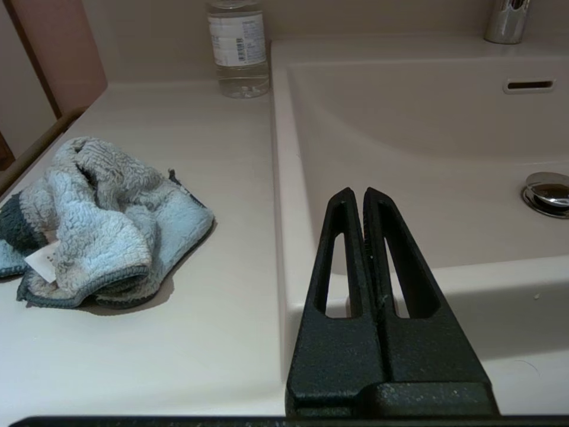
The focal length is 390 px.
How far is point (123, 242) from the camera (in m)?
0.211
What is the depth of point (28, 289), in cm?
23.4
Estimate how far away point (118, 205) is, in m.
0.244
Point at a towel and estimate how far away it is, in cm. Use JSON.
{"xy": [93, 225], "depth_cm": 20.9}
